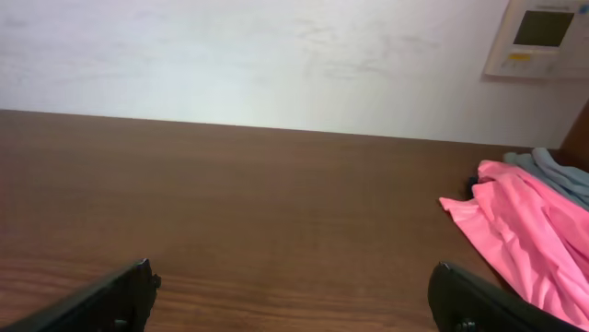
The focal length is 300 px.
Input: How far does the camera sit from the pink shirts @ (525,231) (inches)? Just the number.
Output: 13.0
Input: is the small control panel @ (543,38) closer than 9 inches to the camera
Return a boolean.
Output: False
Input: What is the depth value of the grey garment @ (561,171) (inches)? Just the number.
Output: 16.4
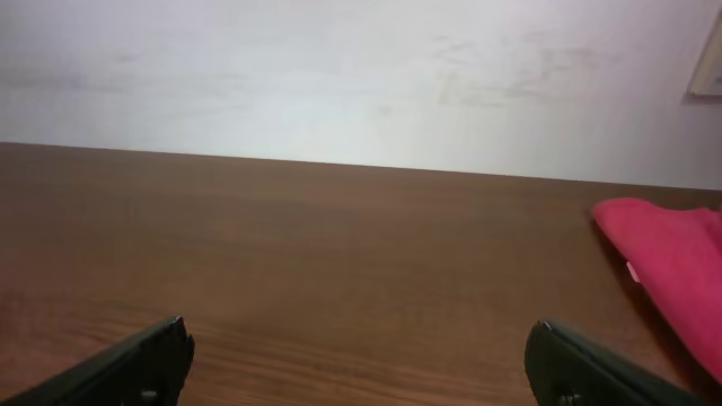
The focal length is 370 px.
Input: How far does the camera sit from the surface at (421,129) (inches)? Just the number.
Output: 23.5
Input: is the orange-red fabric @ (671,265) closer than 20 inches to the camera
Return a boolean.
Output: True
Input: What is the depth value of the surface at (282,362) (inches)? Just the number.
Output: 11.4
